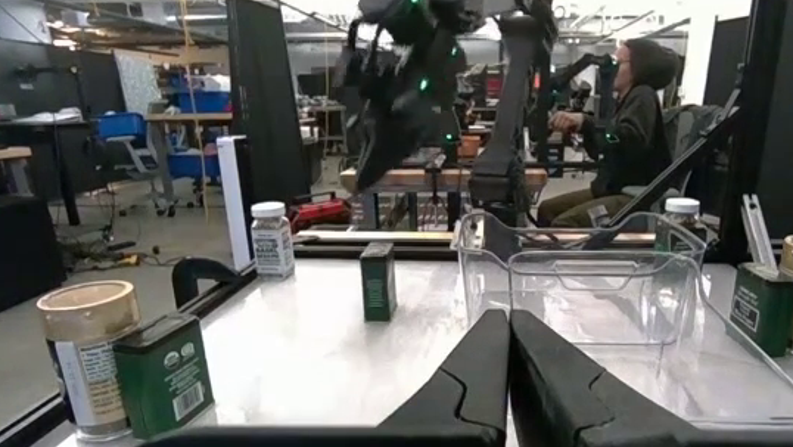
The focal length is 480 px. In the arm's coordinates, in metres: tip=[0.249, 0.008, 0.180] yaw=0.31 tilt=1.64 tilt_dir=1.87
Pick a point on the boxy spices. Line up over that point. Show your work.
Boxy spices: pixel (164, 371)
Where the gripper would land: below the image
Offset right in the image ≈ -0.246 m
Offset up in the image ≈ 0.224 m
Image right, in the arm's axes = (cos(yaw), sin(yaw)) = (cos(0.31), sin(0.31)) = (0.952, 0.305)
Image up, in the arm's axes = (-sin(yaw), cos(yaw)) = (-0.305, 0.952)
Move = offset right * image right + offset up * image up = -0.246 * (0.952, 0.305) + 0.224 * (-0.305, 0.952) = (-0.303, 0.138) m
Target = tip + move = (0.249, 0.008) + (-0.303, 0.138) = (-0.054, 0.146) m
Length of the move = sqrt((-0.303)^2 + 0.138^2) = 0.333 m
Lined up already (within 0.02 m)? 0.333 >= 0.02, so no
